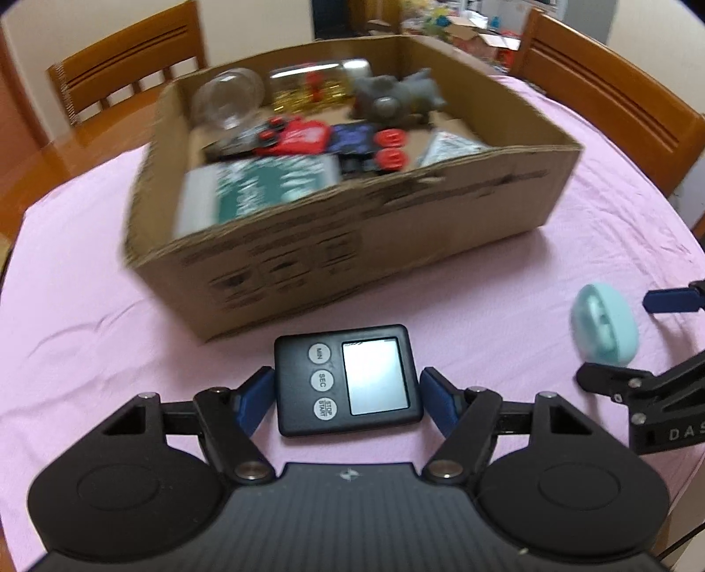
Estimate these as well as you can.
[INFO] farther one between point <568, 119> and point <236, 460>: Point <568, 119>.
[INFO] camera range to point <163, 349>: 17.0 cm.
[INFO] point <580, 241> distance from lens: 20.9 cm.
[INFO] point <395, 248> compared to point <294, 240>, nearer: Point <294, 240>.
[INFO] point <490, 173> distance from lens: 13.9 cm.
